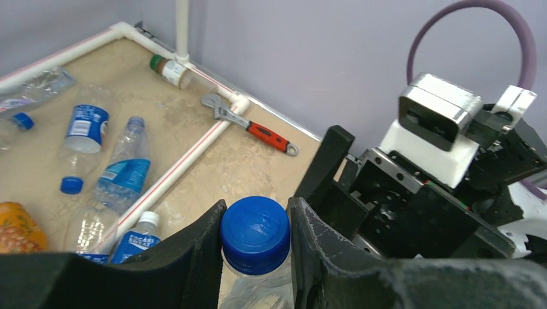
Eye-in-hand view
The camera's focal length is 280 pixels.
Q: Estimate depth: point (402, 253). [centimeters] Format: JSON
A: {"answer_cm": 21.7}
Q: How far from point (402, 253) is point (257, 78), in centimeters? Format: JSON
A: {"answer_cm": 61.8}
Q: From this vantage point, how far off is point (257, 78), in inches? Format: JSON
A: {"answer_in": 29.3}
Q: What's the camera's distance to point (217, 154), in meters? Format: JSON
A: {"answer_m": 0.611}
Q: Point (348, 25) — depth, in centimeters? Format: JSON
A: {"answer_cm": 54.3}
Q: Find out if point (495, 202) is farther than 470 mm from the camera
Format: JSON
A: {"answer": false}
